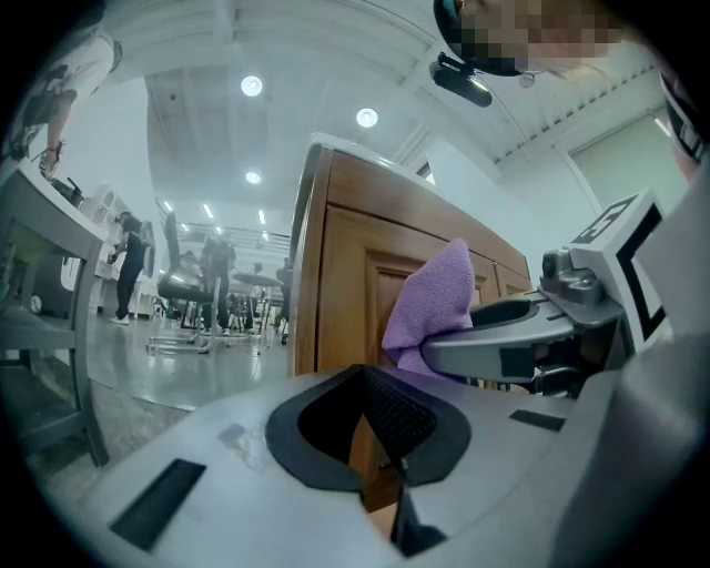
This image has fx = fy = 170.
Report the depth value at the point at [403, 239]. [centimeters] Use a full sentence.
In camera coordinates, the point at [403, 239] has a depth of 16.0cm.

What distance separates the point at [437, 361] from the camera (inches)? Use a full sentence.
The point at [437, 361] lies at roughly 4.0in from the camera.

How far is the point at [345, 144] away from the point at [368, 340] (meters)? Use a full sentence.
Between the point at [345, 144] and the point at [368, 340], the distance is 0.204m.

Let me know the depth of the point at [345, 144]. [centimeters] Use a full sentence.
From where the picture was taken, the point at [345, 144] is about 15.7cm away.

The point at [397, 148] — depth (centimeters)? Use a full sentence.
From where the picture was taken, the point at [397, 148] is about 380.1cm away.

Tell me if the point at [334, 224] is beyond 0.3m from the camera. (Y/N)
N

